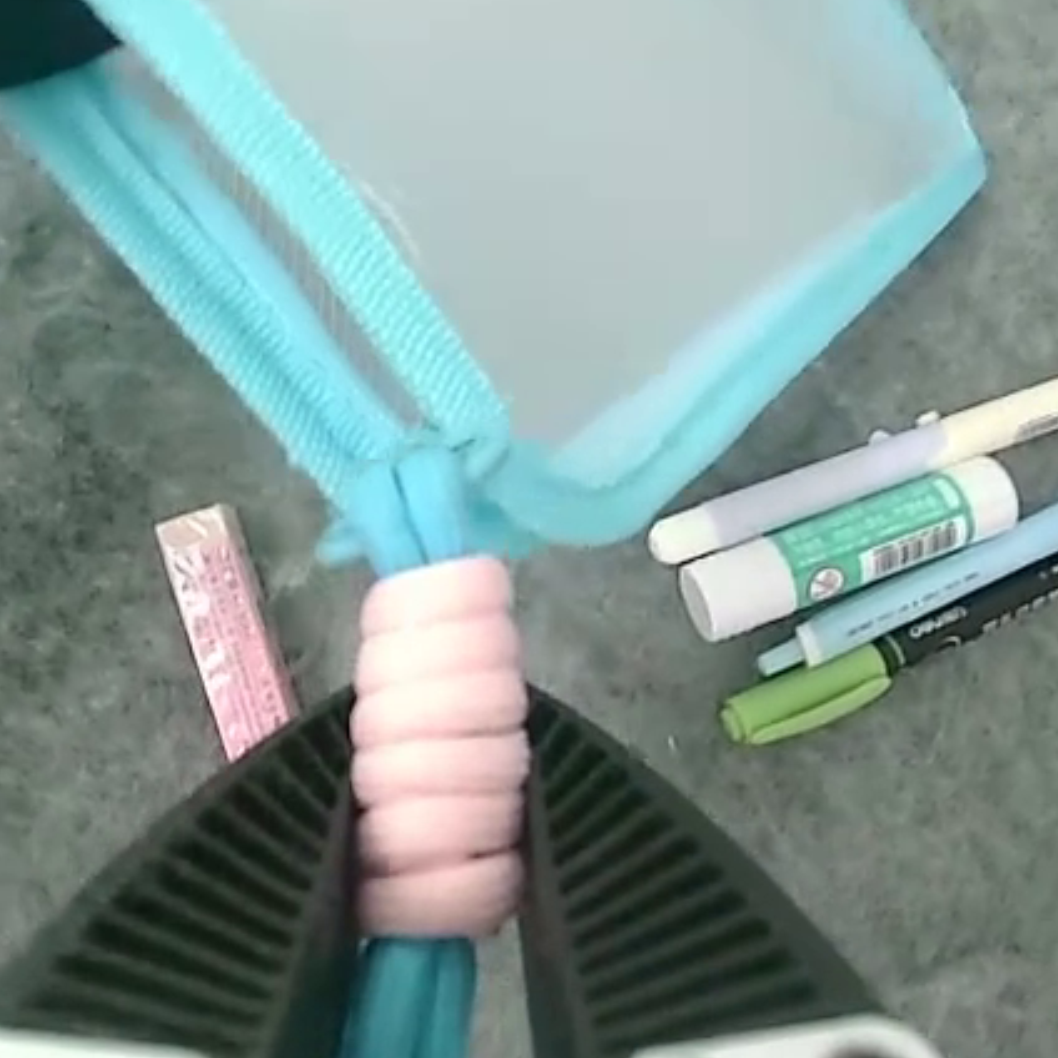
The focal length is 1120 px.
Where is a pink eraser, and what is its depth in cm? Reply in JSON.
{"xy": [213, 575], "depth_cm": 24.9}
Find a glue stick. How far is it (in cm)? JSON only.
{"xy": [822, 557], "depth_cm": 26.5}
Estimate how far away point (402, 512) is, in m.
0.122
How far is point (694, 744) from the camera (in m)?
0.273
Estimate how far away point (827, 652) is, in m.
0.268
